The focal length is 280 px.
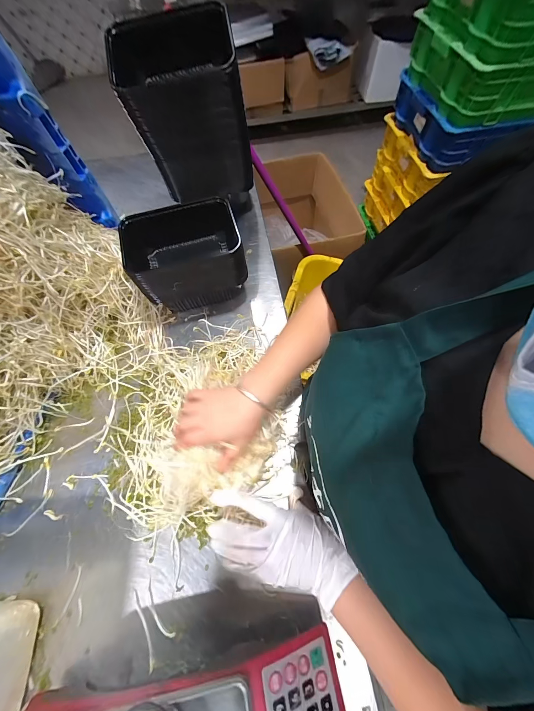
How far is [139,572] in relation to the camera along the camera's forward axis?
1.230ft

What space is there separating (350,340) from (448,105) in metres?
0.953

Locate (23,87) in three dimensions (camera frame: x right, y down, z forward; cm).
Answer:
(-34.0, -37.5, 39.0)

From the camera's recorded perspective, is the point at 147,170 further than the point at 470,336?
Yes

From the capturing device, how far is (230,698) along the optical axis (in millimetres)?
251

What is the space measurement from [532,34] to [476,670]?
107.0 cm

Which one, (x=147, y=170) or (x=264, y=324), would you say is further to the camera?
(x=147, y=170)

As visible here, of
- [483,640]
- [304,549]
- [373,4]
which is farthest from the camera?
[373,4]

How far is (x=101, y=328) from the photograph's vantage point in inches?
20.22

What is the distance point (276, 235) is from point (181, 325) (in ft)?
3.395

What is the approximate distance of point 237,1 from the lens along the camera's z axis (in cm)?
157.4

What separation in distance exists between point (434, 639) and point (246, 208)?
74.9cm

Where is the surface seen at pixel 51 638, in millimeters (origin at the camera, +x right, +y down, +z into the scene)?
(-267, 352, 350)

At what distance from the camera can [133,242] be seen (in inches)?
18.88

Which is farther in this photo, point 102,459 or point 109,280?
point 109,280

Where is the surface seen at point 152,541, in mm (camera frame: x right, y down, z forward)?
(-158, 256, 391)

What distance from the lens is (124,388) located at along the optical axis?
484mm

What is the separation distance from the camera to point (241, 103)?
45.7cm

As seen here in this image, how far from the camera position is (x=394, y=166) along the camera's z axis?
106.7cm

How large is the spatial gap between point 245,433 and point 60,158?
0.534 meters

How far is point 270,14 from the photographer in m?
1.758

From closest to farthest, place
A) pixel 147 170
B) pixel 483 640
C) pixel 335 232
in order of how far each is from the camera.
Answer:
1. pixel 483 640
2. pixel 147 170
3. pixel 335 232

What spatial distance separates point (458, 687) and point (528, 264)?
25.8 cm
